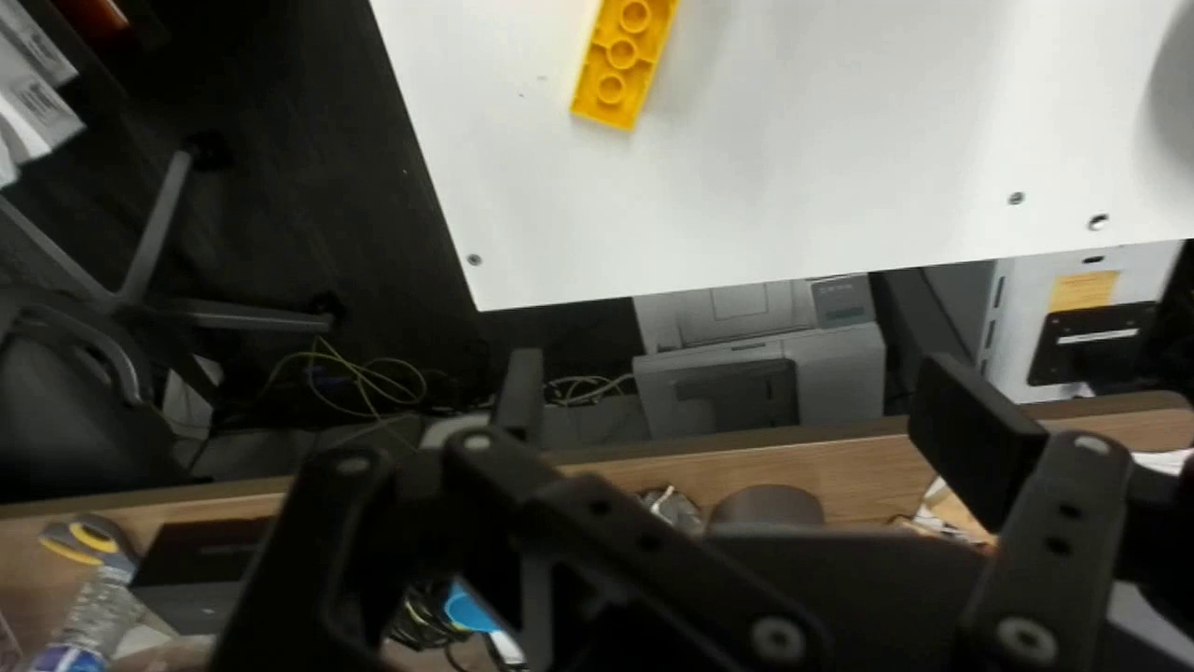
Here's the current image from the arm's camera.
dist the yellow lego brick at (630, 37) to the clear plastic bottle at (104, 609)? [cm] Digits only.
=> 90.5
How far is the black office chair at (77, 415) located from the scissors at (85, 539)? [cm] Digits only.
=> 24.5
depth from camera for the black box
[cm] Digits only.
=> 72.1
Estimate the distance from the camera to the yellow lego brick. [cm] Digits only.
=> 29.5
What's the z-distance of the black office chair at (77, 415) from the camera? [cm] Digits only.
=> 93.8
